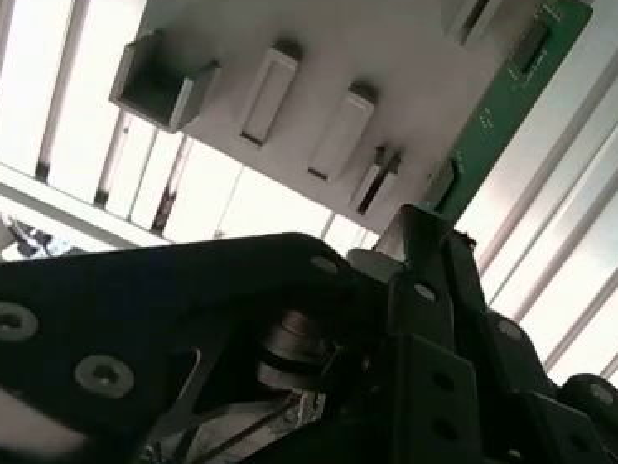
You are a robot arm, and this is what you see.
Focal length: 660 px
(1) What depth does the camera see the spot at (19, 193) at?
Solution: 46.3 cm.
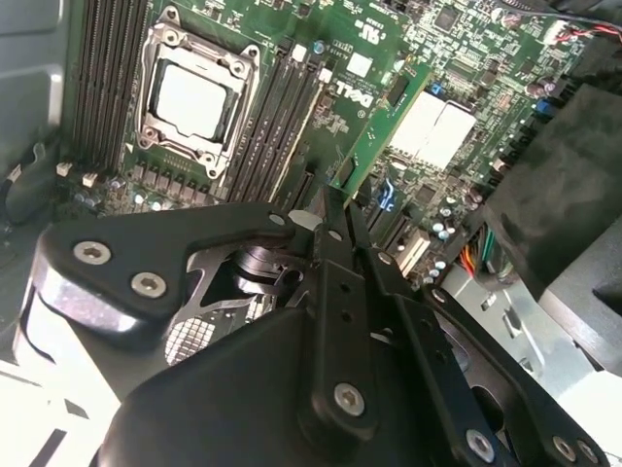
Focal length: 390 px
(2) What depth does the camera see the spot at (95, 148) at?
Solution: 29.8 cm.
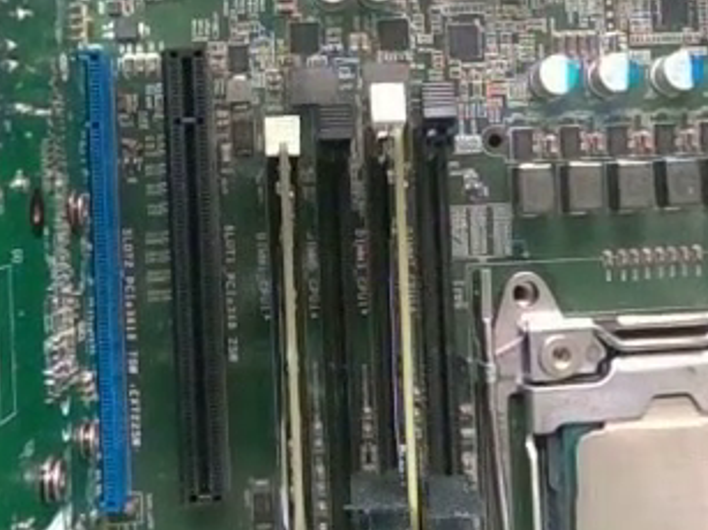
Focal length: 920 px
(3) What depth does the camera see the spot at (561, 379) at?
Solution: 19.0 cm.
